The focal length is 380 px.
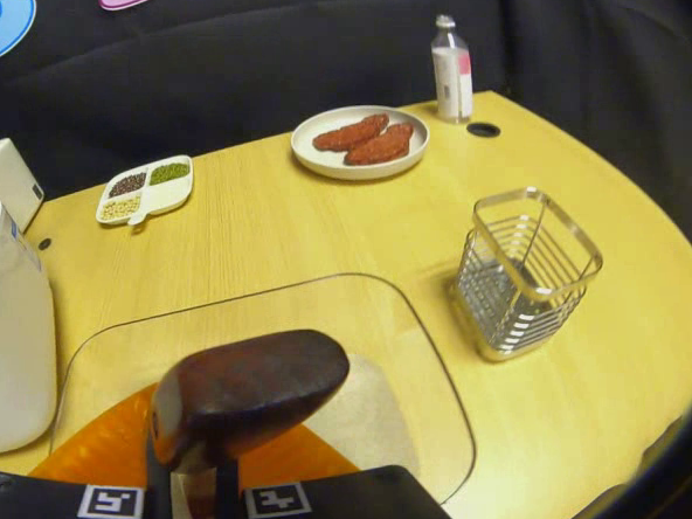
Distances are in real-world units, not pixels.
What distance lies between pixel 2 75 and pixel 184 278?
581 millimetres

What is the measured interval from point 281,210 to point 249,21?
0.43 meters

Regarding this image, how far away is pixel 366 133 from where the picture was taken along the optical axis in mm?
547

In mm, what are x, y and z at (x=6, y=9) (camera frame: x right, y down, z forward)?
(-519, -500, 299)

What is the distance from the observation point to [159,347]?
0.31m

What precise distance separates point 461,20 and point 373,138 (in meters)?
0.52

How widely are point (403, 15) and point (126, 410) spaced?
85.7 cm

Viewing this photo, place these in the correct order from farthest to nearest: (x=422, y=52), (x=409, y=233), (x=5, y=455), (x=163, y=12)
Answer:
(x=422, y=52) → (x=163, y=12) → (x=409, y=233) → (x=5, y=455)

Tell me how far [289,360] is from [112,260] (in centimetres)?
42.9

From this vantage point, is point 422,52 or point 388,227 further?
point 422,52

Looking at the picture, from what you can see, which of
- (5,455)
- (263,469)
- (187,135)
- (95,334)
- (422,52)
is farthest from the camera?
(422,52)

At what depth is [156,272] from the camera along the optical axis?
1.243 ft

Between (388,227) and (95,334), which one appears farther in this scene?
(388,227)

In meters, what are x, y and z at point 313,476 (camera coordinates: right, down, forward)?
(-0.001, 0.063, 0.084)

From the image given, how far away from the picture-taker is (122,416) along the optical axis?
96mm

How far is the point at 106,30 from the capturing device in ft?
1.43

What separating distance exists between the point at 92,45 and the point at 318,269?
0.58m

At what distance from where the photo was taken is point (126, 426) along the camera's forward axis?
0.09 metres

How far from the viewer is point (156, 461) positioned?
0.08m

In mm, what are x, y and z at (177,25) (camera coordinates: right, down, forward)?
(-251, -468, 489)

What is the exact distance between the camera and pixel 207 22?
0.51 metres

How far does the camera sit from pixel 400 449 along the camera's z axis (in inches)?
9.17

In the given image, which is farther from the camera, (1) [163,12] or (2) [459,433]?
(1) [163,12]
